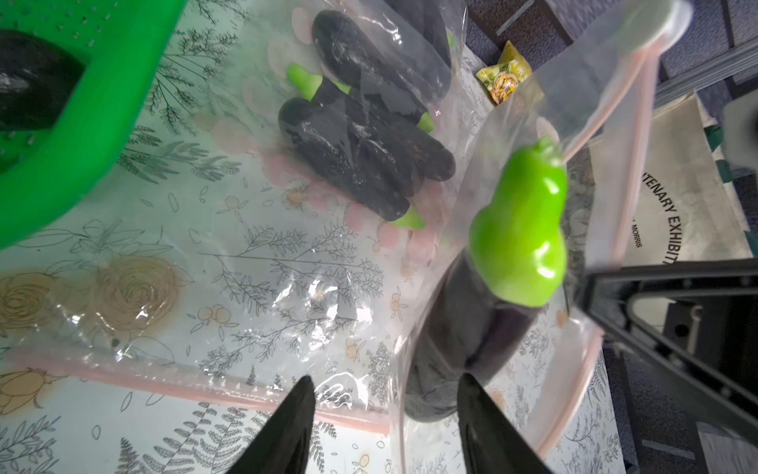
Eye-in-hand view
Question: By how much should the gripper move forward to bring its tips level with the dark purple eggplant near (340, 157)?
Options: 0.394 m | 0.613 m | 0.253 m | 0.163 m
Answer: 0.163 m

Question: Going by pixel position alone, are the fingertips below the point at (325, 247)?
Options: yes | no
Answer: yes

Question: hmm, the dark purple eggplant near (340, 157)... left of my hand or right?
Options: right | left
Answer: left

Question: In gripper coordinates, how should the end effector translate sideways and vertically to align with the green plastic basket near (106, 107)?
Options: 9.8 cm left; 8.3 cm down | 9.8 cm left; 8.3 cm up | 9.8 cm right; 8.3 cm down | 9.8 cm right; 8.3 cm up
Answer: 9.8 cm left; 8.3 cm up

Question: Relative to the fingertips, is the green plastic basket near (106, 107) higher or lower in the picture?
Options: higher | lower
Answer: higher

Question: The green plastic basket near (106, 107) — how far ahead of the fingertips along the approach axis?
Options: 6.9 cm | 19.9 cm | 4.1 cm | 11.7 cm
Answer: 4.1 cm

